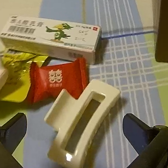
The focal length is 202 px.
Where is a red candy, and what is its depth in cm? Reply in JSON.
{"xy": [57, 80], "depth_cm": 20.7}
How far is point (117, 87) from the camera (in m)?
0.208
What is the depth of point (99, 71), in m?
0.224
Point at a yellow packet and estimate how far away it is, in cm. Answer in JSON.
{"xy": [18, 70], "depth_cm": 22.3}
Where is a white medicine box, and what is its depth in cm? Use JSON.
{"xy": [50, 38], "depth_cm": 22.9}
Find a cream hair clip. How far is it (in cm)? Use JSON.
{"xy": [88, 105], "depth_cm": 18.9}
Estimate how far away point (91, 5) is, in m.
0.281
